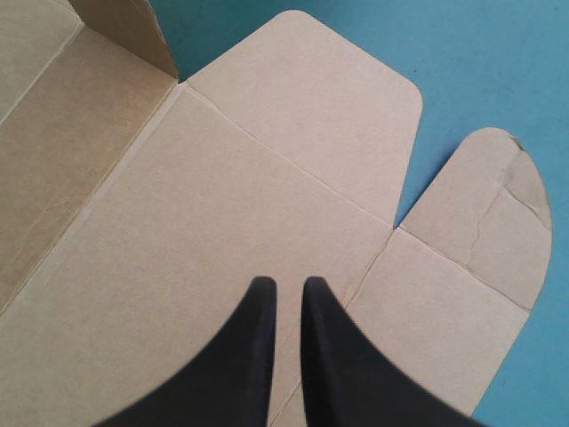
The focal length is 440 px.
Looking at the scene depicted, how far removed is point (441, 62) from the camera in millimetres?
323

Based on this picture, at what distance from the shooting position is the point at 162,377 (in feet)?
0.878

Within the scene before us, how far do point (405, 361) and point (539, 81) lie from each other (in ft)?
0.716

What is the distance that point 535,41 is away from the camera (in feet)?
1.062

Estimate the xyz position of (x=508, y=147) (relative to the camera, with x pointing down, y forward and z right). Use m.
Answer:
(-0.032, 0.309, 0.158)

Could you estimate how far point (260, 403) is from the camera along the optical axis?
68mm

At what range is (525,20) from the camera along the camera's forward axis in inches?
12.88

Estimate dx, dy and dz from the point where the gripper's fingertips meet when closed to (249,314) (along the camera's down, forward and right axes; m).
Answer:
(-0.006, -0.027, -0.009)

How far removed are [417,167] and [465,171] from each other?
33 mm

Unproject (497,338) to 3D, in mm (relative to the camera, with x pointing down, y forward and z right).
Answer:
(93, 285, 137)

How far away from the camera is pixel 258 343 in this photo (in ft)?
0.275

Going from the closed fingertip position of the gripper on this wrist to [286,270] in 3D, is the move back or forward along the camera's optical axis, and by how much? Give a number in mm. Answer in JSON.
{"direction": "forward", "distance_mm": 167}

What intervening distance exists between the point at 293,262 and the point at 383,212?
0.233 ft

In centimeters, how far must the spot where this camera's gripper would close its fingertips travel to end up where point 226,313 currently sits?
16.9

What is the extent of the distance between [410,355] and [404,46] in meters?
0.217

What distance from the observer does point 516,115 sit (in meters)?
0.314

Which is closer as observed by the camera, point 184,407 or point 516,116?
point 184,407

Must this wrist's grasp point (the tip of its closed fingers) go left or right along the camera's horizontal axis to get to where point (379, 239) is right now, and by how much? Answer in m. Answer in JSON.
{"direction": "right", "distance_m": 0.064}

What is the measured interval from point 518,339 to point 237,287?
0.183m

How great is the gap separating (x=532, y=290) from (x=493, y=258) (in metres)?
0.031

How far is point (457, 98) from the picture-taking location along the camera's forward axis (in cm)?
31.8

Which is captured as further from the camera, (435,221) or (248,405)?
(435,221)

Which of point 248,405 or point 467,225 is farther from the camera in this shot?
point 467,225

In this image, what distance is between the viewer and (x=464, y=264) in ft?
0.967

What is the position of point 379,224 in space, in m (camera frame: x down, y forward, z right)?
(0.022, 0.301, 0.065)
